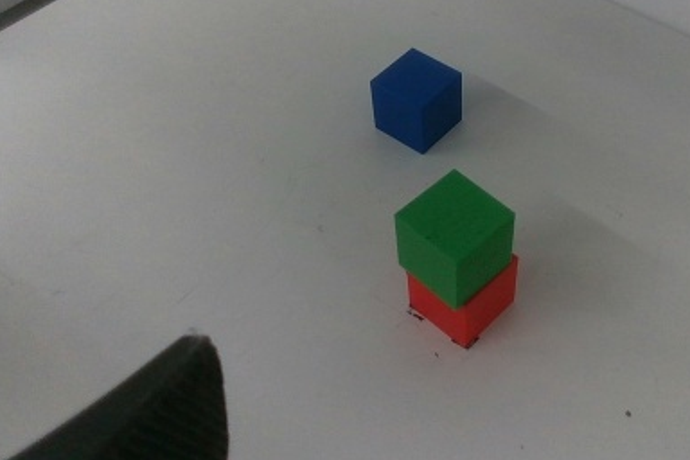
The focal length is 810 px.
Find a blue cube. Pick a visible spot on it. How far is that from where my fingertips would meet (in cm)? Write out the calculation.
Where the fingertips would meet: pixel (465, 406), depth ~ 11.9 cm
Blue cube: pixel (417, 94), depth ~ 58.7 cm
Forward = object depth - fingertip depth = 58.7 - 11.9 = 46.8 cm
Right of the fingertips ~ -0.6 cm
Down from the fingertips ~ -10.0 cm
Straight-line distance = sqrt(forward**2 + right**2 + down**2) = sqrt(46.8**2 + (-0.6)**2 + (-10.0)**2) = 47.9 cm
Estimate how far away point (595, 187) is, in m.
0.585
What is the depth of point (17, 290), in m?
0.547
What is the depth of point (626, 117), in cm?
63.4
